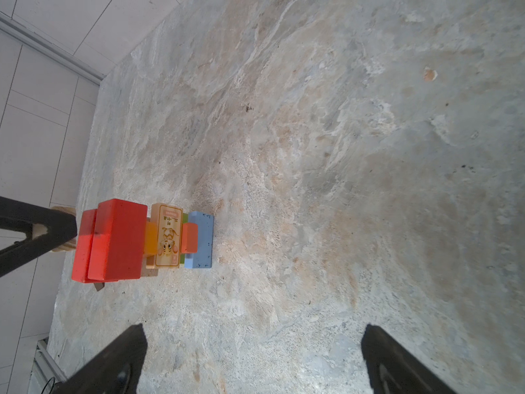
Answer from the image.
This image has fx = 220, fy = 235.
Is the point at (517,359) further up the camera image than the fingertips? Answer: no
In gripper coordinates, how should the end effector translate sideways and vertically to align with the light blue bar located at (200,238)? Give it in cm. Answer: 5.7 cm left / 5.2 cm down
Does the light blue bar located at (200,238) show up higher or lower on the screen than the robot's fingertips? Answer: higher
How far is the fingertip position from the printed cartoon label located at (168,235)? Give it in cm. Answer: 15.4 cm
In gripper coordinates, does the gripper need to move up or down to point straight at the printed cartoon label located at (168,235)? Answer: down
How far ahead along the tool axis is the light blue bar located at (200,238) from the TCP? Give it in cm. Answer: 15.3 cm
